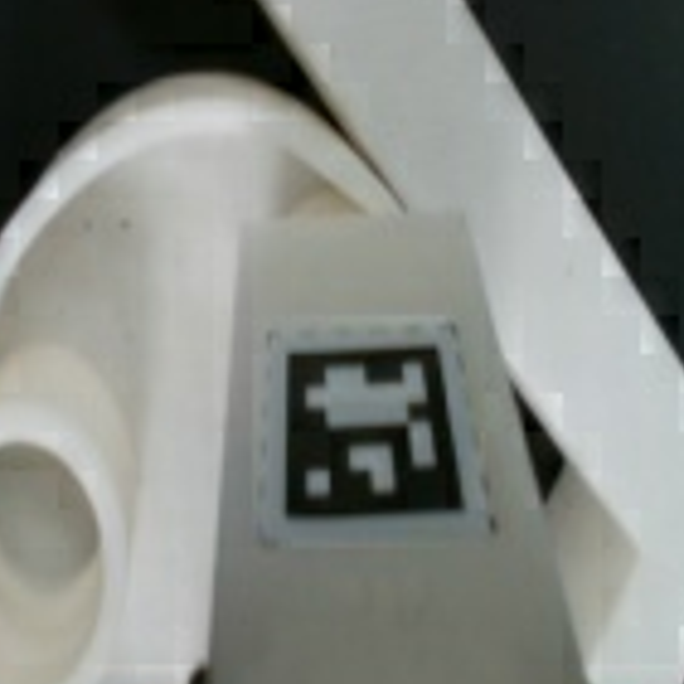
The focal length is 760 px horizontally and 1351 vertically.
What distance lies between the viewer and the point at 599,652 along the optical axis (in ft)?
0.505

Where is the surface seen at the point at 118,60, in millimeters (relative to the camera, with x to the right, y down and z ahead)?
(-41, -29, 141)

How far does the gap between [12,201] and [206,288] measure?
3.6 centimetres

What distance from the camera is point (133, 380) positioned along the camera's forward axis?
0.150 metres

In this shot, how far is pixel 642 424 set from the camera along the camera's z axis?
0.483ft

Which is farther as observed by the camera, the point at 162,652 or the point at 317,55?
the point at 162,652

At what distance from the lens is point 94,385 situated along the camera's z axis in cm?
14.3

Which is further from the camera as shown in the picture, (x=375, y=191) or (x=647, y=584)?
(x=647, y=584)

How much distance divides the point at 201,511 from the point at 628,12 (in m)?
0.107

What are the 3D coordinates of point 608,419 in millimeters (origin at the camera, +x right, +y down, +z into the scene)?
(51, 8, 146)

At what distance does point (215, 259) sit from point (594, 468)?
0.076 meters

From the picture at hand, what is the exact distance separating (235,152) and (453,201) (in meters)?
0.041

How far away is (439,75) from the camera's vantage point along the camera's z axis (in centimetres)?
12.7

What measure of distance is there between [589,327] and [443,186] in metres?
0.033

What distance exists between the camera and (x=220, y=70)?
0.479 ft

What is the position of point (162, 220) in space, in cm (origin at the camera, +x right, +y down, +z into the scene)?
(-3.4, -1.3, 14.6)

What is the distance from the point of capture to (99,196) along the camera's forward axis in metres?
0.142

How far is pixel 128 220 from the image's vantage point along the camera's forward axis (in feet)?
0.475

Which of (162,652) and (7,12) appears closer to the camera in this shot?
(7,12)

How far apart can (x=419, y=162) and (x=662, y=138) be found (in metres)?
0.070

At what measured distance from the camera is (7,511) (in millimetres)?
145
